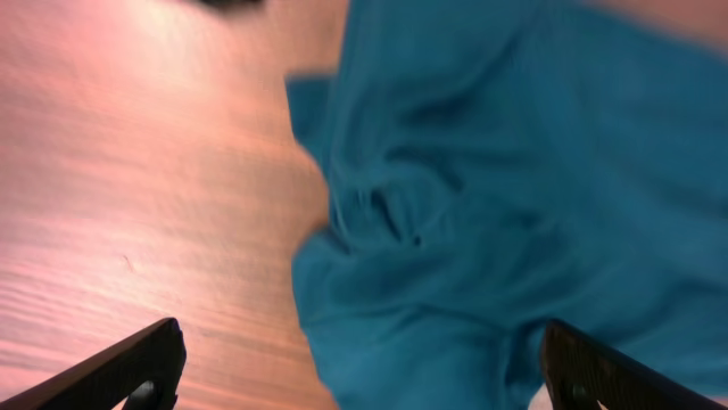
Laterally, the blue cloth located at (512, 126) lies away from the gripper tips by 10.7 centimetres right.
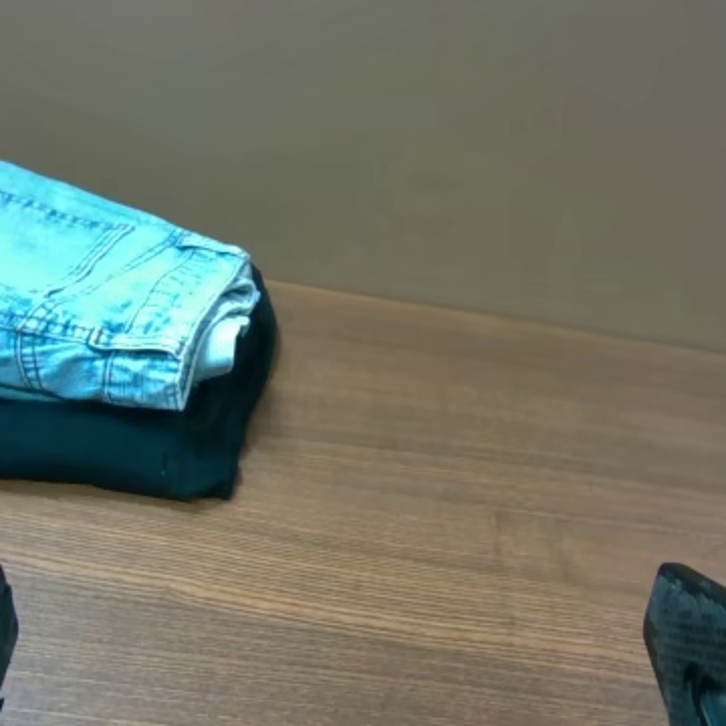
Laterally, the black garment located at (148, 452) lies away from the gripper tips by 9.9 centimetres left.
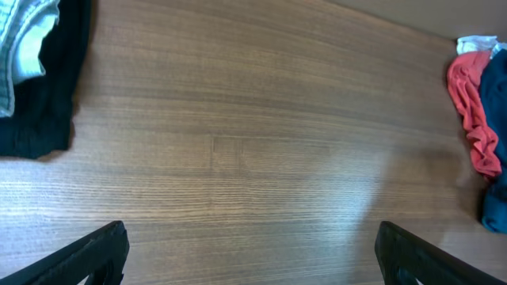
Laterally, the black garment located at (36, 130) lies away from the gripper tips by 20.2 centimetres left.
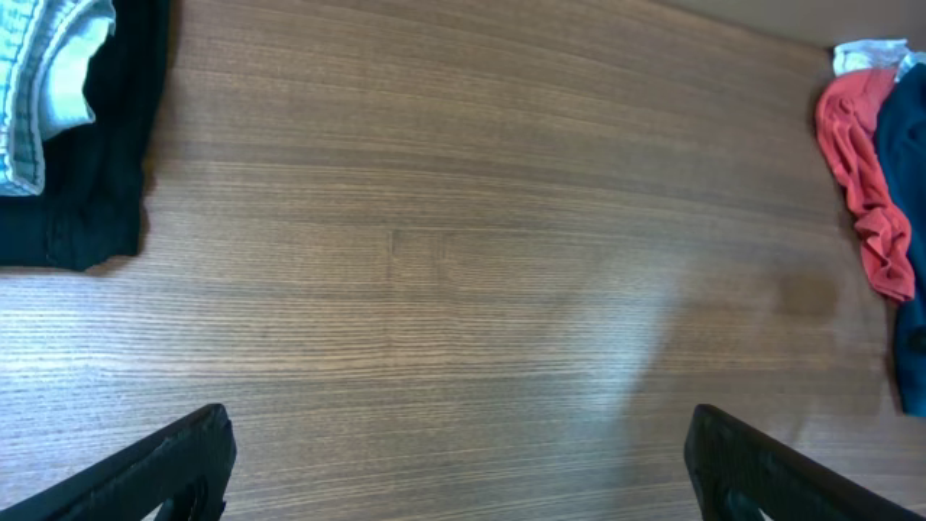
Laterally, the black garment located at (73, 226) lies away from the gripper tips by 20.7 centimetres left.
